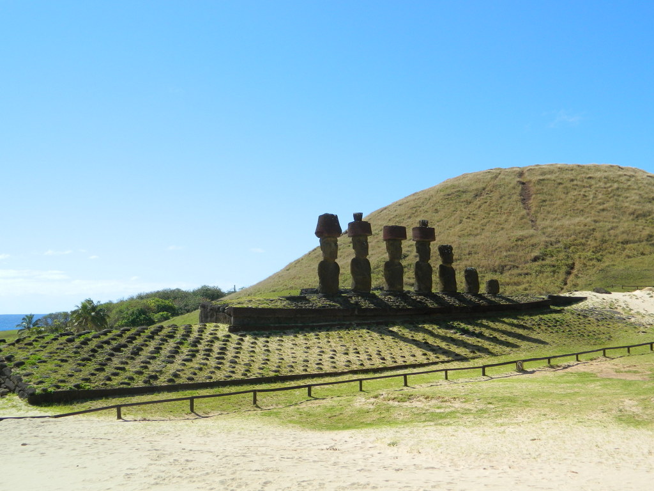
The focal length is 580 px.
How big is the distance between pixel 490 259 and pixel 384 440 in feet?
126

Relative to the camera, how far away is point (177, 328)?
19.2 metres

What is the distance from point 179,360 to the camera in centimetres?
1596

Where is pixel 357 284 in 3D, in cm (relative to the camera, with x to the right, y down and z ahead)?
(137, 177, 2612)

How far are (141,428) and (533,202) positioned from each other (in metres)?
54.4

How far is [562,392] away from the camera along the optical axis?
45.3ft

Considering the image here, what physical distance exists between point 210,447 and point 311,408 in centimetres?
378

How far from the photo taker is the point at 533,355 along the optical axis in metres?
21.2

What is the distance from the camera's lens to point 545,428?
34.9ft

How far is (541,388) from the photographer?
1436cm

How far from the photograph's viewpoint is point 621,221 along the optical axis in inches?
2084

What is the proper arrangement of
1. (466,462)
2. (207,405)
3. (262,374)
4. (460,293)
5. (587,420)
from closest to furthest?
(466,462) < (587,420) < (207,405) < (262,374) < (460,293)

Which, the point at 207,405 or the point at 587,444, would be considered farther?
the point at 207,405

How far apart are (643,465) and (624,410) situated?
343 cm

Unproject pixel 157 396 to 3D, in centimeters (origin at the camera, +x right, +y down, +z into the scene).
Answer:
(-404, 359, 1381)

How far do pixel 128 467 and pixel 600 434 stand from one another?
782 centimetres

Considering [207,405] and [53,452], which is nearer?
[53,452]

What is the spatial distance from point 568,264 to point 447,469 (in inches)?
1592

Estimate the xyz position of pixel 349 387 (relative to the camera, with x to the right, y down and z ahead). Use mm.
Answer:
(614, 3832, 15695)

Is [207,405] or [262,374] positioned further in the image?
[262,374]

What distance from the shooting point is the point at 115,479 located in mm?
8109

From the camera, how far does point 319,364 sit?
57.4ft

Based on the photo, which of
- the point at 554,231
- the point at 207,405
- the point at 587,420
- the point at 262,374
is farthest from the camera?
the point at 554,231
